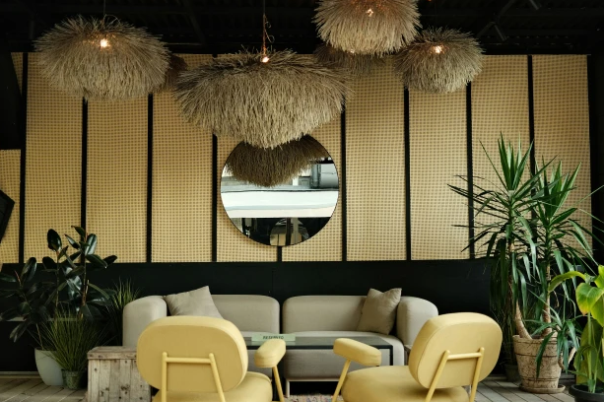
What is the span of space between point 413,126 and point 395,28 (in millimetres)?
2328

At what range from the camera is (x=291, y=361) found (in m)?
5.81

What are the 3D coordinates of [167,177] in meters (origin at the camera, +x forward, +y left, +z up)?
(7.31, 1.35, 0.23)

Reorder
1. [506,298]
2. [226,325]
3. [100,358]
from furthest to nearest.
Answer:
[506,298] → [100,358] → [226,325]

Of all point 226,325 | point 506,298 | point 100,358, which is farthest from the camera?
point 506,298

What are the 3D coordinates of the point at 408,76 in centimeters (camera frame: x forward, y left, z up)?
(635, -94, 110)

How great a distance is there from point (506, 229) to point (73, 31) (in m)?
3.83

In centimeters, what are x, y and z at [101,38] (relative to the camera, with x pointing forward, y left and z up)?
(535, 147, 119)

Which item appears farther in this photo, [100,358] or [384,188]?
[384,188]

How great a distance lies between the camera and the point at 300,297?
688 centimetres

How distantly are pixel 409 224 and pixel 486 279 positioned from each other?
0.94 m

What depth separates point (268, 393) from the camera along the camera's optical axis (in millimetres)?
4454

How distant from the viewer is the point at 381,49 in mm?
5262

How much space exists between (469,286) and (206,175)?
9.41 feet

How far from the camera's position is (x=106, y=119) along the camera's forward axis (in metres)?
7.35

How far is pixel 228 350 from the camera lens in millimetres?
3980

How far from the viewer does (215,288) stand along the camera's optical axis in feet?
23.5

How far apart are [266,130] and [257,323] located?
2168 millimetres

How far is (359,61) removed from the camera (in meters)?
6.55

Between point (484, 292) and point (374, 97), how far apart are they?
2263 mm

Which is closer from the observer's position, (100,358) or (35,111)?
(100,358)

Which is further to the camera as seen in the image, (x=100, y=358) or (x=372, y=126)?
(x=372, y=126)

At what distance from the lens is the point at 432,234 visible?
724 centimetres
